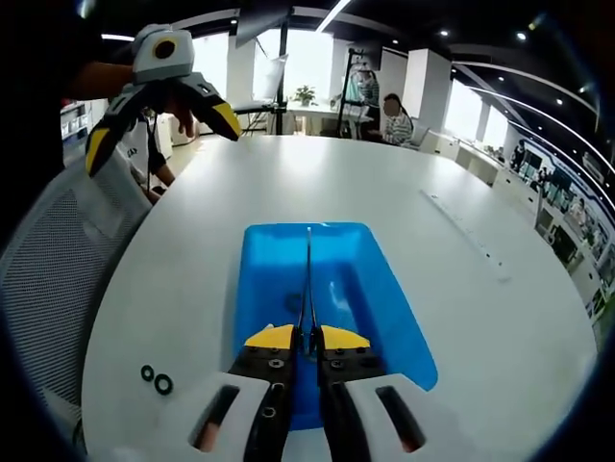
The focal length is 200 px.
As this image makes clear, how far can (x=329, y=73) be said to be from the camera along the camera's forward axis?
9.964ft

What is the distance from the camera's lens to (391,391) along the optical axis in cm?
5.0

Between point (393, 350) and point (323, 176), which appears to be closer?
point (393, 350)

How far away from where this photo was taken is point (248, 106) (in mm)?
717

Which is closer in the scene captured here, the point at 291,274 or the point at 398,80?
the point at 291,274

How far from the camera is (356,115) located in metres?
1.92

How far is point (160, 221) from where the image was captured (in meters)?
0.26

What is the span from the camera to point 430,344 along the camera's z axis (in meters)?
0.15

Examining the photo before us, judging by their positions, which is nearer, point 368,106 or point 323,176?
point 323,176

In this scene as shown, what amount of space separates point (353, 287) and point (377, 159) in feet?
1.69

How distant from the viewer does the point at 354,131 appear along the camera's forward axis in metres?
2.11

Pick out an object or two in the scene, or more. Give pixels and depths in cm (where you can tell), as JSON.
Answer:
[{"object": "container", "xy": [375, 298], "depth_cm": 17.1}, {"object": "mesh chair", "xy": [58, 269]}]

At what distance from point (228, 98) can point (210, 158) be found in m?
4.24

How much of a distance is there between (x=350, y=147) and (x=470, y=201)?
43.9 cm

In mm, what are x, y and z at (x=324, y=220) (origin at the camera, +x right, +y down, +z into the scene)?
(23, -22, 296)

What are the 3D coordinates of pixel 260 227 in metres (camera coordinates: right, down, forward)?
(-0.045, -0.008, 0.187)

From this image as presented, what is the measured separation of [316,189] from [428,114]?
14.218 feet

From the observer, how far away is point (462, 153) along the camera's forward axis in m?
2.21
